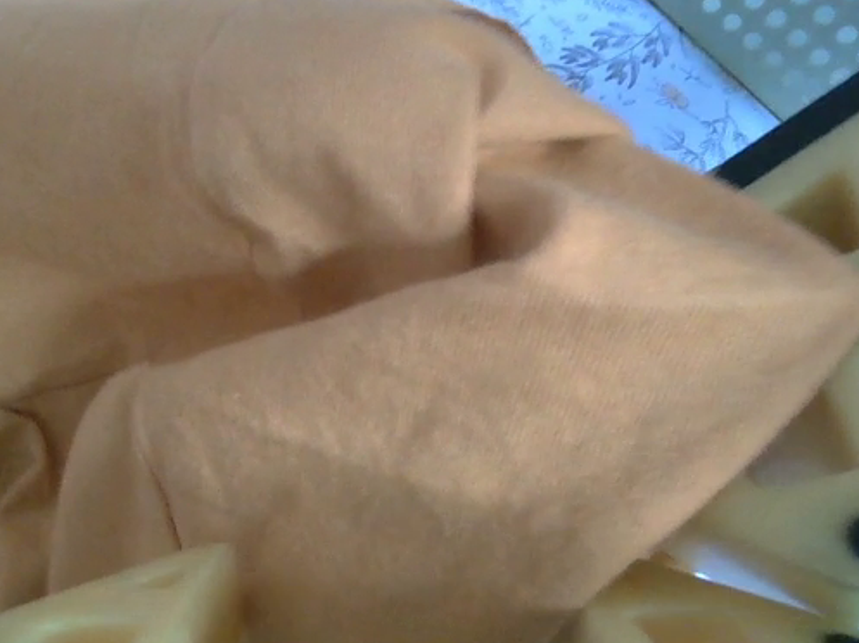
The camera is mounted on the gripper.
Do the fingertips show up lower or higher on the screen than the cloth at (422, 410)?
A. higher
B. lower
B

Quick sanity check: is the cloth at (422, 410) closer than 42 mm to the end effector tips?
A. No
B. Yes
B

